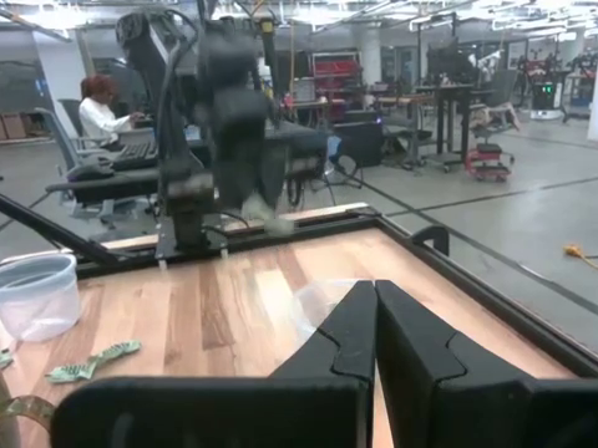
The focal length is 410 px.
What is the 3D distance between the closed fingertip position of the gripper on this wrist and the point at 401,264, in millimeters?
571

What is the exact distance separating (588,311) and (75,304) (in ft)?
7.307

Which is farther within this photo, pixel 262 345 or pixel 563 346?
pixel 262 345

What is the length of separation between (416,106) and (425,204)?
1667 mm

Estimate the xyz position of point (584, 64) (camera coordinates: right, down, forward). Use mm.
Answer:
(3656, -2054, 4832)

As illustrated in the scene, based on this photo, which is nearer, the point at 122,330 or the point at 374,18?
the point at 122,330

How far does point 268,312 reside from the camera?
0.560 meters

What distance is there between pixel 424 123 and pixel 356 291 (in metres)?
5.245

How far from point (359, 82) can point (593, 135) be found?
2.877 metres

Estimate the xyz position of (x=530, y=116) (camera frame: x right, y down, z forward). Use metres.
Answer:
(3.090, -1.444, 5.135)

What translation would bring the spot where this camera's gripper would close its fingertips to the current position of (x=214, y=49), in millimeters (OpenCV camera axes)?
(-108, -202, 325)

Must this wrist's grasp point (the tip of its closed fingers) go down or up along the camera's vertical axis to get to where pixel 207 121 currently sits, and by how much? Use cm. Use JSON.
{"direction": "up", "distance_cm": 13.2}

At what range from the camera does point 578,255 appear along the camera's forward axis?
243.0 centimetres

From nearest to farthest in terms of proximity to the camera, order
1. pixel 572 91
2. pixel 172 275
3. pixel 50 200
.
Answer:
pixel 172 275 < pixel 50 200 < pixel 572 91

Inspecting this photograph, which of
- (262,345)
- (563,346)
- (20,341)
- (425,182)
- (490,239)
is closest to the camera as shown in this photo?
(563,346)

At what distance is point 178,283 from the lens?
0.670m

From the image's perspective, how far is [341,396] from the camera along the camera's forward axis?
0.115ft

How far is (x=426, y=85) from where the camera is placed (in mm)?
4685

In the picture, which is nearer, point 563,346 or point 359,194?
point 563,346

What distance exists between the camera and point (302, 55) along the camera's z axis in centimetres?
477.8

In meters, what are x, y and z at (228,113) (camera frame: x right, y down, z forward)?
(-0.069, -0.109, 0.408)

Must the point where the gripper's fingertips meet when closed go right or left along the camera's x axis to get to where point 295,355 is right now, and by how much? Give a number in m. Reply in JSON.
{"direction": "left", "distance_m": 0.021}

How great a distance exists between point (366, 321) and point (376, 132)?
4.821 meters

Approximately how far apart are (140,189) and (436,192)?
10.779 ft

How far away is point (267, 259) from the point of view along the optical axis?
2.392ft

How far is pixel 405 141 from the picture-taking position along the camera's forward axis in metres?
4.896

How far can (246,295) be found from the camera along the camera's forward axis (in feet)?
2.009
